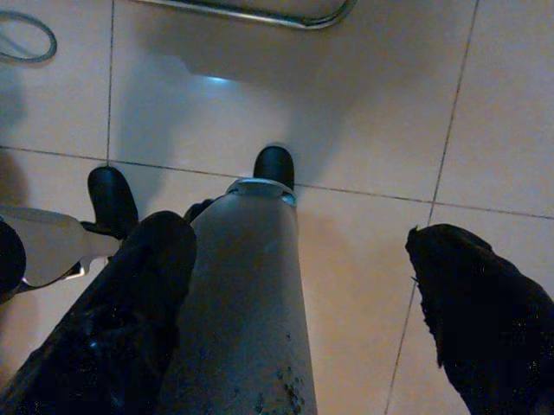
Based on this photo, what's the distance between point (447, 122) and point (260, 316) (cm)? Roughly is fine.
Roughly 53 cm.
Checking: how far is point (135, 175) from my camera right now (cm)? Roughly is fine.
Its depth is about 58 cm.
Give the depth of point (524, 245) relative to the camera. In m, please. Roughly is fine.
Maybe 0.58 m.
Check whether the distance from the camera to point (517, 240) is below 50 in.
yep
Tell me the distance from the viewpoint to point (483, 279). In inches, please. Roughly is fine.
Looks like 3 in.
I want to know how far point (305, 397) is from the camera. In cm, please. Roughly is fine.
Point (305, 397) sits about 10 cm away.
